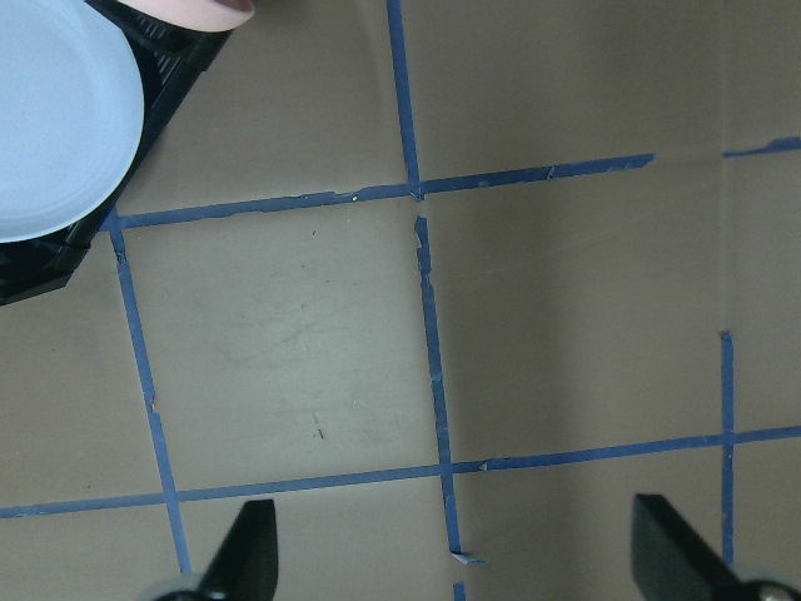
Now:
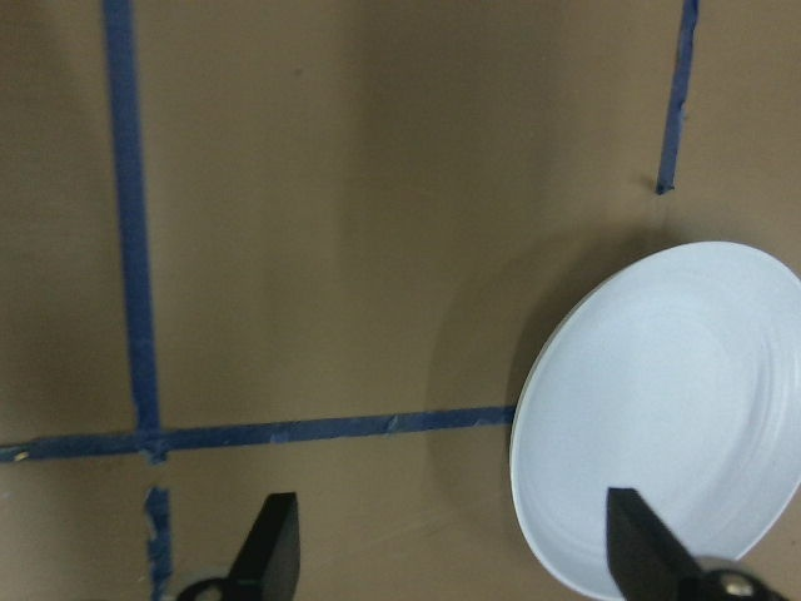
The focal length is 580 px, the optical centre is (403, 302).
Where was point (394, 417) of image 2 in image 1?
[552, 167]
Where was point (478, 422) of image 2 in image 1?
[610, 169]
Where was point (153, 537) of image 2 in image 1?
[419, 246]
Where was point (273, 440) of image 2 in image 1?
[480, 185]
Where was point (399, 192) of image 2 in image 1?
[538, 22]
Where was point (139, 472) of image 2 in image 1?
[411, 207]
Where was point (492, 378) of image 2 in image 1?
[616, 138]
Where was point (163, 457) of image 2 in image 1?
[422, 197]
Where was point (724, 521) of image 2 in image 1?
out of view
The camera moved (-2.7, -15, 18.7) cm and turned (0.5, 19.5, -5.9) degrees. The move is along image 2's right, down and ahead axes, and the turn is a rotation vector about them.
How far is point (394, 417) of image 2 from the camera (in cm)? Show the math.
Same point in image 1: (552, 167)
Lens distortion: small
With the camera's turn undone = (552, 167) rotated by (-0.5, -19.5, 5.9) degrees = (364, 182)
Shift in y = 182 − 417 = -235 px
Pixels from centre = 182 − 302 = -120 px
Depth = (focal length × move down − pixels from centre × move ahead) / shift = (580 × (-15) − (-120) × 18.7) / (-235) = (-8700 − (-2244)) / (-235) = -6456 / (-235) = 27.5 cm
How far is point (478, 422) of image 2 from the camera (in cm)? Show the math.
Same point in image 1: (610, 169)
Lens distortion: small
With the camera's turn undone = (610, 169) rotated by (-0.5, -19.5, 5.9) degrees = (416, 193)
Shift in y = 193 − 422 = -229 px
Pixels from centre = 193 − 302 = -109 px
Depth = (focal length × move down − pixels from centre × move ahead) / shift = (580 × (-15) − (-109) × 18.7) / (-229) = (-8700 − (-2038.3)) / (-229) = -6661.7 / (-229) = 29.1 cm
